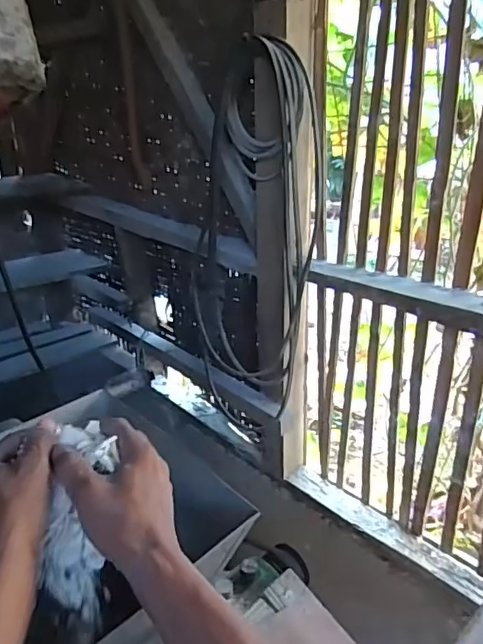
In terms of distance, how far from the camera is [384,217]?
1.01m

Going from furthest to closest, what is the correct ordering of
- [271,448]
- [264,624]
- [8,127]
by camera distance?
[8,127], [271,448], [264,624]

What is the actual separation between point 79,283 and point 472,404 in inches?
50.14

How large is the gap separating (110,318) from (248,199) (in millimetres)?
772

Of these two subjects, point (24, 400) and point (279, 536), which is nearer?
point (279, 536)

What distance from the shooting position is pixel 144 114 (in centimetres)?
135.9

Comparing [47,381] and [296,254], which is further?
[47,381]

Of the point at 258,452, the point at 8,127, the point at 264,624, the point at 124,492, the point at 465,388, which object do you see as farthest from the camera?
the point at 8,127

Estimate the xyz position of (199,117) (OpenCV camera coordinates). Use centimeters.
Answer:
(-10.5, -50.6, 128.0)

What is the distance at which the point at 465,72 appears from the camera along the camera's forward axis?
4.056 ft

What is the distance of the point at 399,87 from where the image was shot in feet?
3.00

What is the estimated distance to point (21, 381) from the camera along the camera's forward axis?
6.045ft

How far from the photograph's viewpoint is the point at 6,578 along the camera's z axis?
0.33 metres

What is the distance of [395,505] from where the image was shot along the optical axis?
125.9cm

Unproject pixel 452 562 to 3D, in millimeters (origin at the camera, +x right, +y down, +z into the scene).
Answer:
(471, 537, 1152)

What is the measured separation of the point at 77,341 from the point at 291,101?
1397 millimetres

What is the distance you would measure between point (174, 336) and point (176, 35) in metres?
0.90

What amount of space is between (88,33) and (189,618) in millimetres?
1630

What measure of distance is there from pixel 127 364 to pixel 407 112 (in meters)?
1.40

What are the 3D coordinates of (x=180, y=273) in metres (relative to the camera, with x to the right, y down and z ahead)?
(-0.183, -0.145, 1.545)

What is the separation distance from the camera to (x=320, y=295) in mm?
1187

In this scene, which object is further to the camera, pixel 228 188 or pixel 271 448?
pixel 271 448

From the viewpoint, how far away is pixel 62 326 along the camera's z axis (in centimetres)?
218.4
